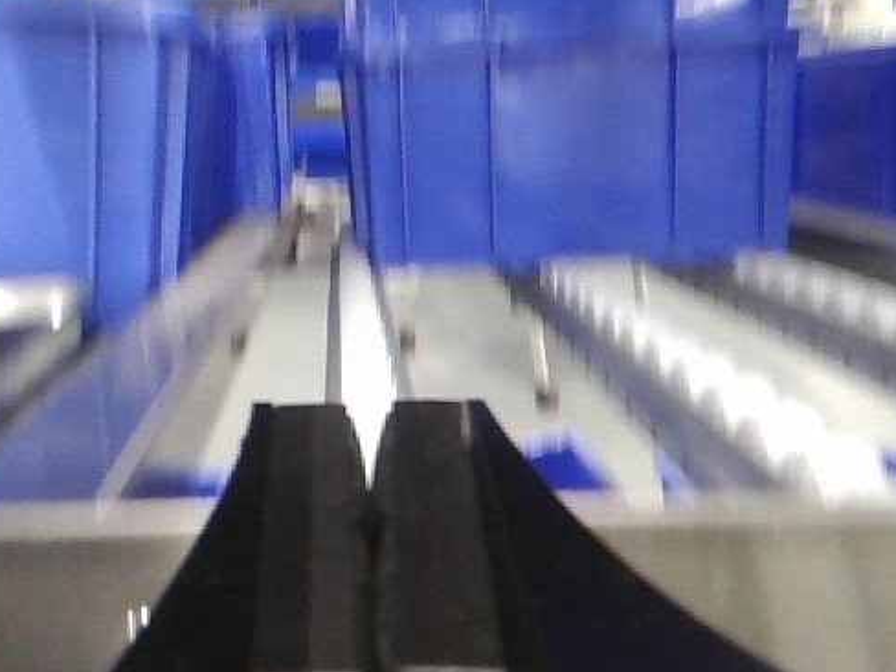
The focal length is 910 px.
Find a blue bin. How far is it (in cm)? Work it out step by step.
Position in the image: (570, 48)
Endpoints: (344, 35), (790, 35)
Size in the image = 790 - 344 = 446 px
Real size ~ 31.9 cm
Distance = focal length * real size / size in the image = 910 * 31.9 / 446 = 65.1 cm
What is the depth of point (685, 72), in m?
0.656
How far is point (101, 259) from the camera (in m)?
0.486
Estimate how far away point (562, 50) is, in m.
0.649
